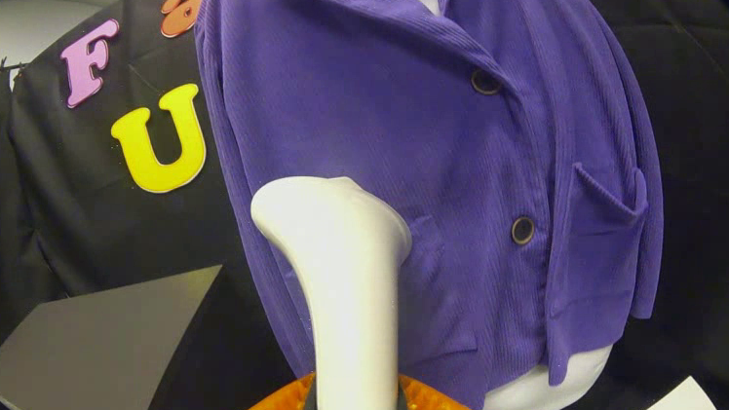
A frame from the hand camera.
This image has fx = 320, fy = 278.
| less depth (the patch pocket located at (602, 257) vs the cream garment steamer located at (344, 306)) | the cream garment steamer |
